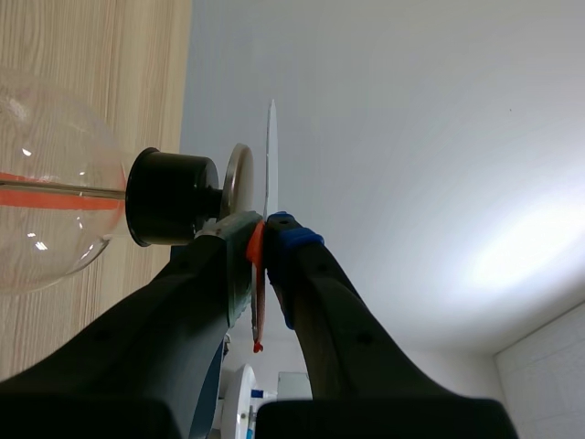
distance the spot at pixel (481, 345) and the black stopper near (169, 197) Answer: It's about 2.883 metres.
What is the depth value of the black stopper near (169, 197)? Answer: I'd say 0.128 metres.
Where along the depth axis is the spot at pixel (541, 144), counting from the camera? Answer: I'd say 1.144 metres.
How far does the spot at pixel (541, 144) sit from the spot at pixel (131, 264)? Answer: I'd say 1.262 metres.
